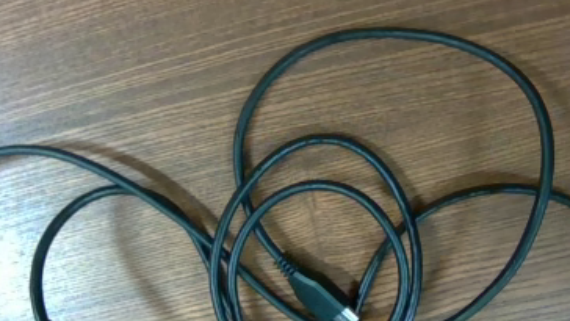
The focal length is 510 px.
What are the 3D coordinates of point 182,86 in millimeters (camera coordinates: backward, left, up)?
(-283, 57, 40)

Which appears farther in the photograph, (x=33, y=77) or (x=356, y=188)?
(x=33, y=77)

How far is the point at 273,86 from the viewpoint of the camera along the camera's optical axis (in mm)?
280

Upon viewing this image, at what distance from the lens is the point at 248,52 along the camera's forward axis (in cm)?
28.2

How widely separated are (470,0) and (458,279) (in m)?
0.149

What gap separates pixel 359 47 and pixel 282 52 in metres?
0.042

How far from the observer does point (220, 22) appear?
28.3cm

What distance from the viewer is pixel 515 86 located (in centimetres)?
27.1

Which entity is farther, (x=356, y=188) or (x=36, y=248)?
(x=36, y=248)

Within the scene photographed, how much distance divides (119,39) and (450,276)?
0.223 metres

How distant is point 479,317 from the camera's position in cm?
26.6

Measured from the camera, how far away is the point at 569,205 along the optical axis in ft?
0.860

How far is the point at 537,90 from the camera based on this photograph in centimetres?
27.0

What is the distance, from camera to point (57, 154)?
0.284m

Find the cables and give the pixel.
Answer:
(318, 296)

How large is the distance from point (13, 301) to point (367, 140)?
0.718 feet

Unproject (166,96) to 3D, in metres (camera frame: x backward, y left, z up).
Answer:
(-0.283, 0.065, 0.035)
